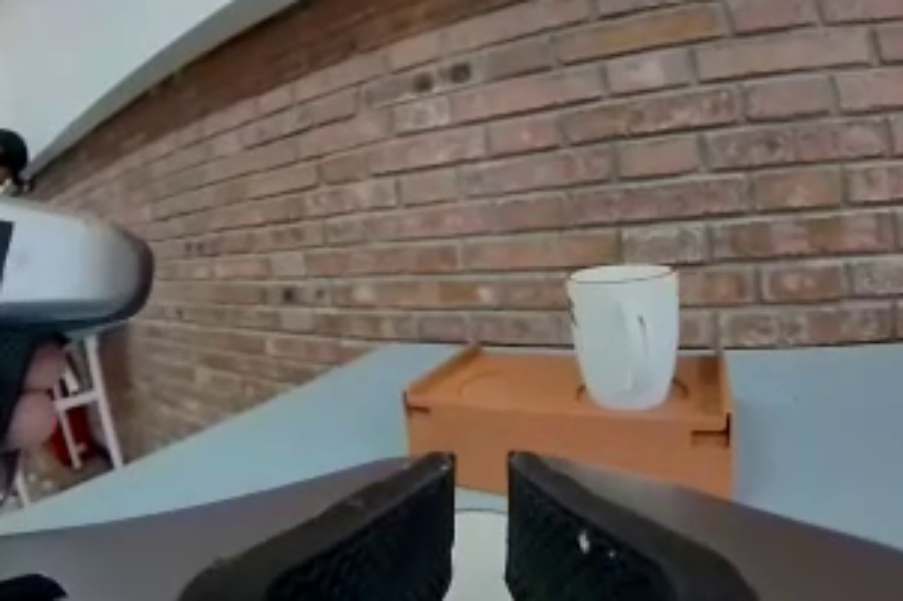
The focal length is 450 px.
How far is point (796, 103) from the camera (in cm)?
47.7
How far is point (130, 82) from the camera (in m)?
1.012
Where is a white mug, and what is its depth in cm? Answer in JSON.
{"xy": [629, 336], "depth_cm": 26.5}
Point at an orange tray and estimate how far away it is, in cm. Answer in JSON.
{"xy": [563, 414], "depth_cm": 28.1}
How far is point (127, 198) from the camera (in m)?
1.268
